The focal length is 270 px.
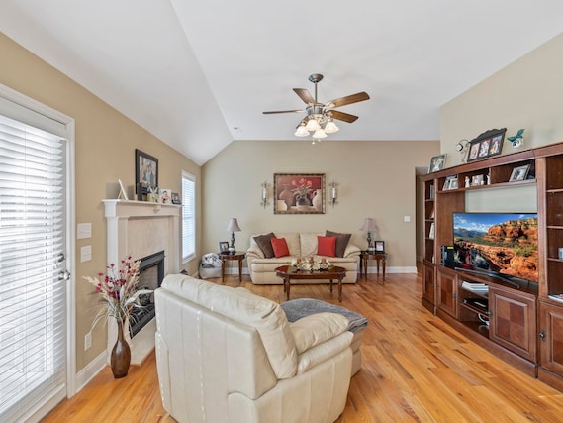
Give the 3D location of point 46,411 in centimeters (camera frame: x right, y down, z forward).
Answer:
(-158, 134, 178)

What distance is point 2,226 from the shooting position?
1.51m

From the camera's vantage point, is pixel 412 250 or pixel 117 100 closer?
pixel 117 100

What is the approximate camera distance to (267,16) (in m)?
2.15

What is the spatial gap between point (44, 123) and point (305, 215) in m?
4.89

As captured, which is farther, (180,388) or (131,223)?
(131,223)

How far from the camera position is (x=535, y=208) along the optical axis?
273 cm

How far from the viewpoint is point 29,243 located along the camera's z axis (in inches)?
66.5

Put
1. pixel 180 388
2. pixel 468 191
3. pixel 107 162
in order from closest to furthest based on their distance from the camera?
pixel 180 388, pixel 107 162, pixel 468 191

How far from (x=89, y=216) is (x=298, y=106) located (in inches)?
119

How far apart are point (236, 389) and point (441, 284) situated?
3.18m

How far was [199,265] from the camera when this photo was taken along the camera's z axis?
5.78 meters

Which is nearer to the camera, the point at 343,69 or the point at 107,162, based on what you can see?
the point at 107,162

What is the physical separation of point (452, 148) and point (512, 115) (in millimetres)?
883

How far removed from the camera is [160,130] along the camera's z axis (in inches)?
145

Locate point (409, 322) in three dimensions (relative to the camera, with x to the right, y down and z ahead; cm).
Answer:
(159, 139, 349)

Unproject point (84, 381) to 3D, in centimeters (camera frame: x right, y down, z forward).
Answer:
(-158, 137, 214)

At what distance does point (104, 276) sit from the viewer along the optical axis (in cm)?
233

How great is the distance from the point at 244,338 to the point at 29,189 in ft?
5.42

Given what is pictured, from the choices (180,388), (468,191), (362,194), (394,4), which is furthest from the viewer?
(362,194)

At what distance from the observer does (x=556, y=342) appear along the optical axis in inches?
87.7

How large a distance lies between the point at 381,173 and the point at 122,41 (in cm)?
538

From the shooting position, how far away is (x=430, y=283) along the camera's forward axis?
3885 millimetres
